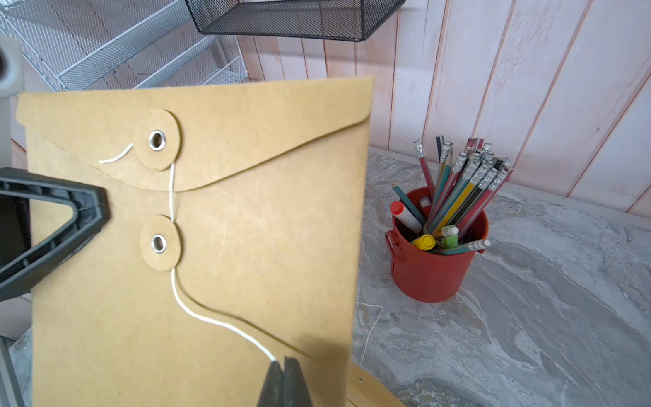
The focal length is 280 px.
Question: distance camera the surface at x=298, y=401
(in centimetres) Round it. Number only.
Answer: 7

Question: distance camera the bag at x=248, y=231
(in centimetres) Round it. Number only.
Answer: 11

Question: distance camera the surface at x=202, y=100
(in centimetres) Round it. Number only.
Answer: 11

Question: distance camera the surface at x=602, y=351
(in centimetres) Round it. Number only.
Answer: 35

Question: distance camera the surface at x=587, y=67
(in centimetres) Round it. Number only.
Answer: 40

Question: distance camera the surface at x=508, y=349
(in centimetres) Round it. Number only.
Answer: 35

